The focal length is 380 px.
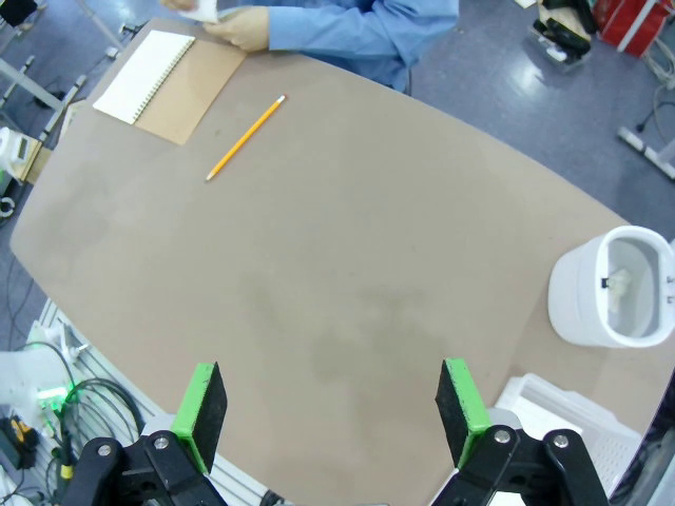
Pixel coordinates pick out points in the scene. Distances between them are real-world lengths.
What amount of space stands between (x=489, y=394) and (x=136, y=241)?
57.4 centimetres

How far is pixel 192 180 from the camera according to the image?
0.56 m

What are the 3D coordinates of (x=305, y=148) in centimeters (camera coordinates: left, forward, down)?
(5.0, 54.9, -16.8)

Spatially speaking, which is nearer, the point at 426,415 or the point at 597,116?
the point at 426,415

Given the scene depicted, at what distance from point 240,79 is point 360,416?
56.3cm

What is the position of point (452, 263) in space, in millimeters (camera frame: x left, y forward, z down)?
(-152, 494, 2)

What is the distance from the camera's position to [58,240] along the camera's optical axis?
586 millimetres

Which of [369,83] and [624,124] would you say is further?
[624,124]

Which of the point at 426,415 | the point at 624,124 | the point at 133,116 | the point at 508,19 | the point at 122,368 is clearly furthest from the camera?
the point at 508,19

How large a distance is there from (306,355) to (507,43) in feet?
5.90

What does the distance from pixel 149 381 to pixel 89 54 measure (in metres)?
2.27

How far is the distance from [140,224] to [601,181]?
169.3 cm

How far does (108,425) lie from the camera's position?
65.5 cm

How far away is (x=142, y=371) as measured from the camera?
0.52 m

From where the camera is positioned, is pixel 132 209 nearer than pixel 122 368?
No

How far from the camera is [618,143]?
1.38 m

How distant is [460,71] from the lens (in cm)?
152.7

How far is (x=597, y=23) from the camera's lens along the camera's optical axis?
1.44 meters

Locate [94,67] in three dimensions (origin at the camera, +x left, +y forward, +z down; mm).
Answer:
(1423, 1700, -1128)

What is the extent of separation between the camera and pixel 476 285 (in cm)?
48.5

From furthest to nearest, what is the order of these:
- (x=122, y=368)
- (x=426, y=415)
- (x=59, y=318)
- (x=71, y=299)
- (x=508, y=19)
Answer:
(x=508, y=19) > (x=59, y=318) > (x=71, y=299) > (x=122, y=368) > (x=426, y=415)

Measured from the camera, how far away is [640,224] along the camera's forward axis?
131.4 centimetres

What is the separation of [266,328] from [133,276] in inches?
9.49
